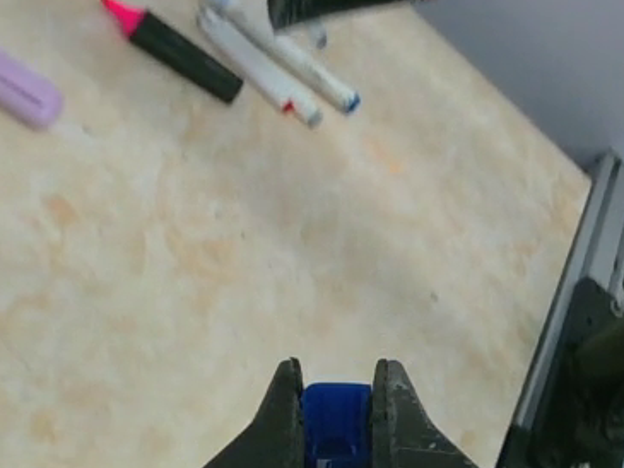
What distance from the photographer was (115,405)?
1.088ft

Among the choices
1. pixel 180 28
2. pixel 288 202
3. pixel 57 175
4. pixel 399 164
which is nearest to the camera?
pixel 57 175

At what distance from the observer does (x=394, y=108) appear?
0.583m

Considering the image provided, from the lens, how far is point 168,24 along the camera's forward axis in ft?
1.622

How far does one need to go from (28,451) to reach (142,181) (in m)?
0.162

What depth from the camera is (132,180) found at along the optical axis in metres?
0.408

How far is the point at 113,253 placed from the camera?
14.80 inches

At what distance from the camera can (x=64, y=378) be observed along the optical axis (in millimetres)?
327

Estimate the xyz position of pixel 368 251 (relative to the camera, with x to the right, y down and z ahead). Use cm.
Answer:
(3.7, 1.2, 47.6)

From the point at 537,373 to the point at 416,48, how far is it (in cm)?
30.8

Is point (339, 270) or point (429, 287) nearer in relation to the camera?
point (339, 270)

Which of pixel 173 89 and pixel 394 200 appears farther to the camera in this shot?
pixel 394 200

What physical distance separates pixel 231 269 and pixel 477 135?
30.5 cm

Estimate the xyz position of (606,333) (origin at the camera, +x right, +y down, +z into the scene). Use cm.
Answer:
(19.8, 6.7, 48.4)

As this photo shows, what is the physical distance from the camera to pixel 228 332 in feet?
1.266

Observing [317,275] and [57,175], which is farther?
[317,275]

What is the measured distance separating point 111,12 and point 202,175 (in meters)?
0.123

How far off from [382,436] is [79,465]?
24.6cm

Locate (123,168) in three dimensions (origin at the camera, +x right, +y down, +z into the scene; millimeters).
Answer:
(-101, -35, 408)

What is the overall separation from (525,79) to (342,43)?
24.4 cm

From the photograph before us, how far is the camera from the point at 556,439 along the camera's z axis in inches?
18.05

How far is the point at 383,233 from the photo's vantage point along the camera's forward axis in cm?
49.4

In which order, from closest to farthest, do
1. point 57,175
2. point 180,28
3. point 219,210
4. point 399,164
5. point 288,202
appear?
point 57,175
point 219,210
point 288,202
point 180,28
point 399,164
